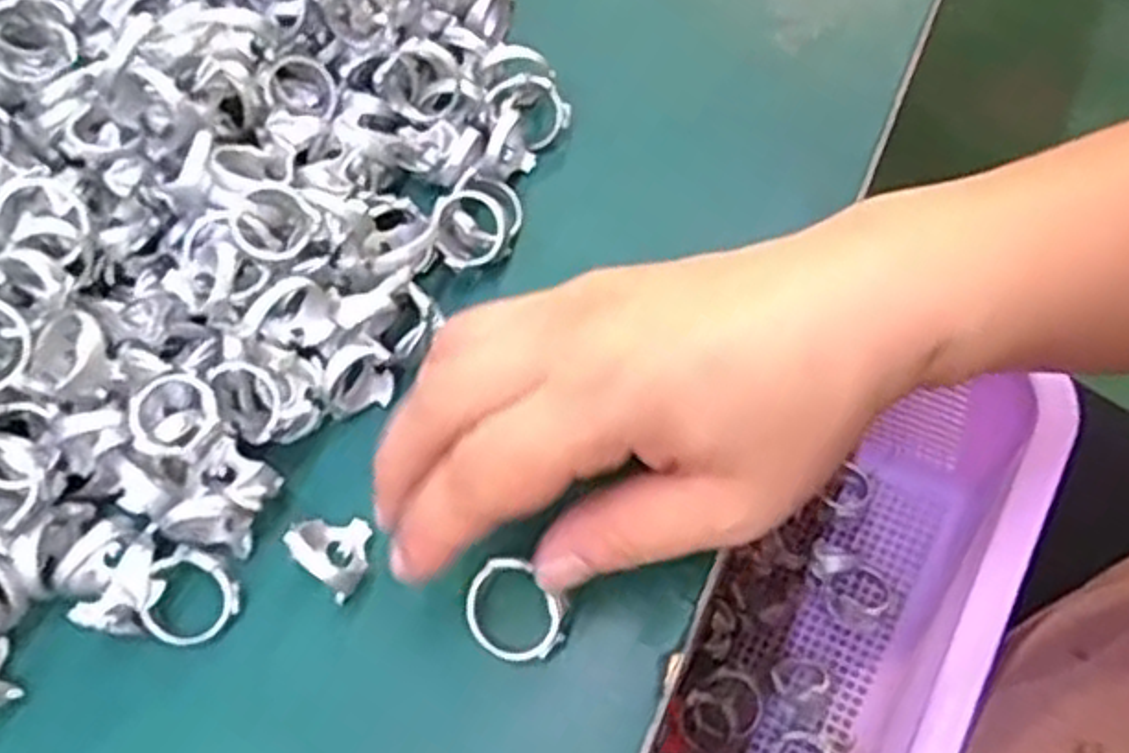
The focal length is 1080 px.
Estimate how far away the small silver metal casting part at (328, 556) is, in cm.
29.3
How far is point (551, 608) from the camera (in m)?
0.285
